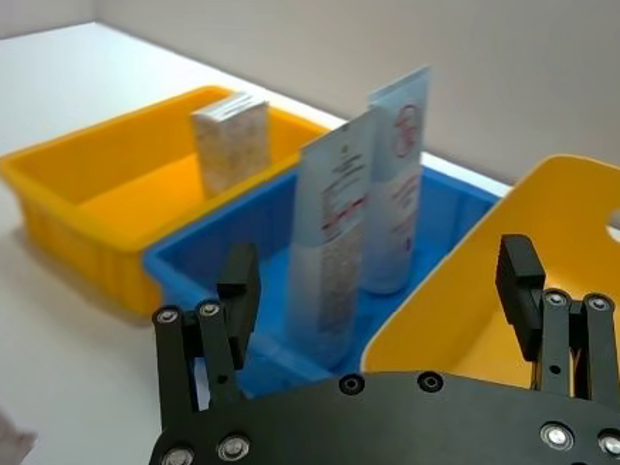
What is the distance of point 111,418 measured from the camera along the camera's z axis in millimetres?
378

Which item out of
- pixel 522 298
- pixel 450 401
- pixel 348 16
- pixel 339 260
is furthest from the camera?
pixel 348 16

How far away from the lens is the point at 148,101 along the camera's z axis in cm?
73.5

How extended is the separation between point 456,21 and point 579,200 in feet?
0.84

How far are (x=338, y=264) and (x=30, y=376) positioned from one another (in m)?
0.23

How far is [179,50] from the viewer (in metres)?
0.89

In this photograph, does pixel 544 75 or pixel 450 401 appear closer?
pixel 450 401

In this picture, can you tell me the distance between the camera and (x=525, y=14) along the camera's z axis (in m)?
0.50

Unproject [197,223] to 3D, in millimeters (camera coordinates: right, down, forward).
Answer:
(-78, -7, 403)

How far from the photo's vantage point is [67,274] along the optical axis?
1.561 ft

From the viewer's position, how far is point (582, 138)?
516 millimetres

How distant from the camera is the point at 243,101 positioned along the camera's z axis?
46.5cm

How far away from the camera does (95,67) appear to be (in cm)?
80.0

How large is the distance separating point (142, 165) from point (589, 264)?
41.9 cm

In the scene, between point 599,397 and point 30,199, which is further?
point 30,199

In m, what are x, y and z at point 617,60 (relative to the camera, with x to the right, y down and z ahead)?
(0.271, -0.152, 0.459)

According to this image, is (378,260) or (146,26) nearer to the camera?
(378,260)

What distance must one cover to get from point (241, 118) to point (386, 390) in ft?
1.19

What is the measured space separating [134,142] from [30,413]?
264mm

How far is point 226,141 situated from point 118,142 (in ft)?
0.47

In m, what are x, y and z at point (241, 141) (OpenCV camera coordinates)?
(-0.056, -0.076, 0.464)

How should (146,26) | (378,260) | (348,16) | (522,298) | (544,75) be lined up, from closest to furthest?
(522,298) → (378,260) → (544,75) → (348,16) → (146,26)

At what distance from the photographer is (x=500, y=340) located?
1.310 ft
